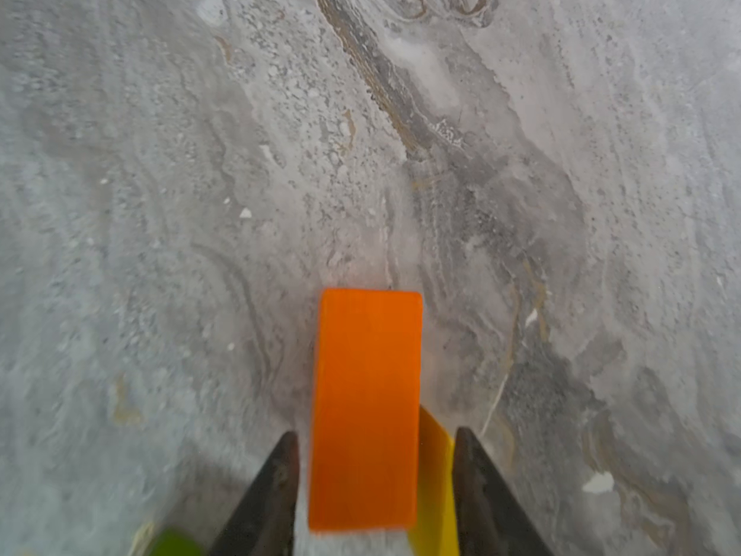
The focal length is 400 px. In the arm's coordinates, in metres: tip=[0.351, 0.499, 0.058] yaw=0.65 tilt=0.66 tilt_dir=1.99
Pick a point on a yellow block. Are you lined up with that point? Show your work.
Yellow block: pixel (434, 479)
Going straight down, the gripper lands at: (375, 439)
Gap right in the image ≈ 0.016 m
Gap up in the image ≈ -0.010 m
Image right, in the arm's axes = (cos(yaw), sin(yaw)) = (cos(0.65), sin(0.65)) = (0.796, 0.605)
Image up, in the arm's axes = (-sin(yaw), cos(yaw)) = (-0.605, 0.796)
Move = gap right × image right + gap up × image up = 0.016 × (0.796, 0.605) + (-0.010) × (-0.605, 0.796) = (0.019, 0.002) m
Target = tip + move = (0.351, 0.499) + (0.019, 0.002) = (0.370, 0.501) m
Length of the move = √(0.019² + 0.002²) = 0.019 m
Lined up (within 0.02 m)? 0.019 < 0.02, so yes
